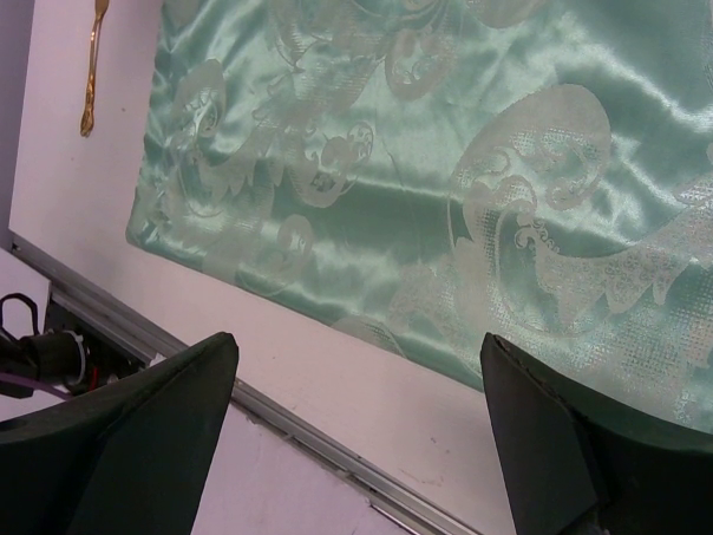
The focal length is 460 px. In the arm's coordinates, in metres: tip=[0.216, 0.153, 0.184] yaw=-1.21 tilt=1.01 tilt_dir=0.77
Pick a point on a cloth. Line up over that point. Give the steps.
Cloth: at (472, 177)
Going straight down, the gripper lands at: (509, 318)
Error right in the picture ~ -0.024 m
Error up in the picture ~ 0.091 m
Picture right, in the arm's axes = (cos(yaw), sin(yaw)) = (cos(-1.21), sin(-1.21)) = (0.353, -0.936)
Picture up, in the arm's axes = (-sin(yaw), cos(yaw)) = (0.936, 0.353)
Move = error right * picture right + error up * picture up = -0.024 * (0.353, -0.936) + 0.091 * (0.936, 0.353) = (0.077, 0.055) m
Target = tip + move = (0.216, 0.153) + (0.077, 0.055) = (0.293, 0.208) m
Length of the move = sqrt(0.077**2 + 0.055**2) = 0.095 m
Lined up before moving (within 0.02 m)? 0.095 >= 0.02, so no
